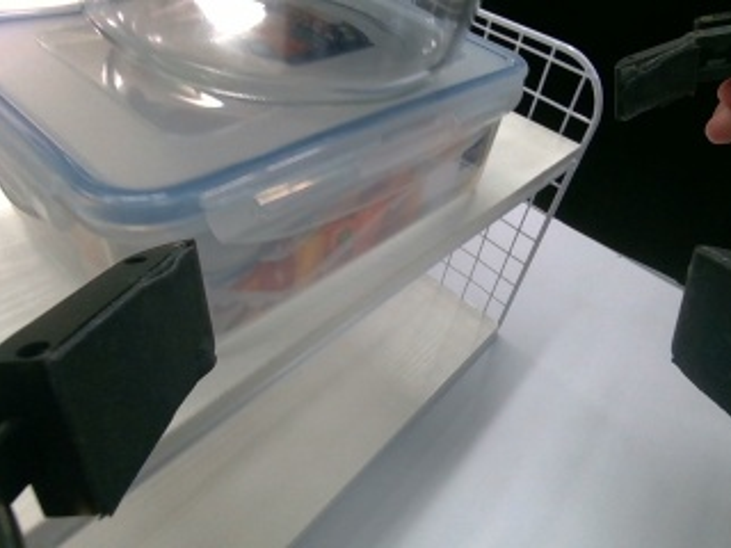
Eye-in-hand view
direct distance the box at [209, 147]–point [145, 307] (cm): 7.4
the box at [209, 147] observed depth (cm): 13.8
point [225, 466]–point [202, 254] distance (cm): 23.8
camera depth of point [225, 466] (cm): 32.8
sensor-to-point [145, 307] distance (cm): 7.7
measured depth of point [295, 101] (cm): 16.3
